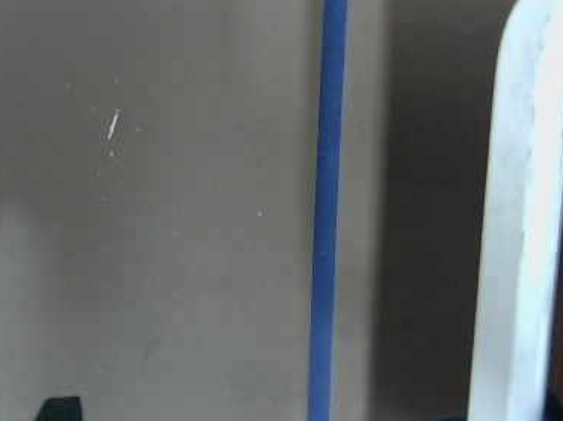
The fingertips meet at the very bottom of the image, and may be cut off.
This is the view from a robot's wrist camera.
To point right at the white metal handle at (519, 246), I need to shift 0.037 meters to the right and 0.046 meters up.
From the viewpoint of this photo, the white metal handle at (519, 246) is 0.121 meters away.
